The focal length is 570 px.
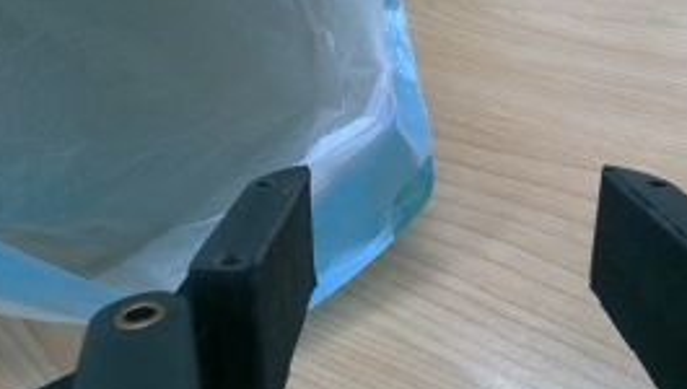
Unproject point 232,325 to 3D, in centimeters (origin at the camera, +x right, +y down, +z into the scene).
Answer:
(-1.4, 1.7, 7.6)

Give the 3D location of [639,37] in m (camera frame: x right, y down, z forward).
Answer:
(0.129, -0.068, 0.230)

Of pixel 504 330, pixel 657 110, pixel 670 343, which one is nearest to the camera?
pixel 670 343

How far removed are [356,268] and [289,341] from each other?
0.080 metres

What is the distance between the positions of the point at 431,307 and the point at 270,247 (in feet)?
0.315

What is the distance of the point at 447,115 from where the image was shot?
0.230 meters

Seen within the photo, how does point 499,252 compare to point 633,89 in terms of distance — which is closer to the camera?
point 499,252

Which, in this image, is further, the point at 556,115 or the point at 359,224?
the point at 556,115

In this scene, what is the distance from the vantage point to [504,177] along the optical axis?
194 millimetres

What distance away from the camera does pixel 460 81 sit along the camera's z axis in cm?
24.4

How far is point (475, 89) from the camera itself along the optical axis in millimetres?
237

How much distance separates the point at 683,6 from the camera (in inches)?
9.34

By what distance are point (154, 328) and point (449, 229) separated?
5.11 inches

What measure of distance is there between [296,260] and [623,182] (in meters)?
0.055

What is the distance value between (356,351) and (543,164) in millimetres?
92

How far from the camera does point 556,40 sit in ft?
0.807

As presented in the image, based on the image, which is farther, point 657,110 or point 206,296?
point 657,110

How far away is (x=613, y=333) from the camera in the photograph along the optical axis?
0.142m

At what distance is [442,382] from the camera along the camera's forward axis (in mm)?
147

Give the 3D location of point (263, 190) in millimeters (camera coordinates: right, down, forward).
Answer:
(-13, -1, 97)

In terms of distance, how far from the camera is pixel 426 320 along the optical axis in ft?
0.533

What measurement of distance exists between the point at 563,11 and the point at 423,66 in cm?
7.5

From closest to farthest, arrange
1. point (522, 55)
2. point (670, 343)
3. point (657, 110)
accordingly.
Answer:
point (670, 343), point (657, 110), point (522, 55)
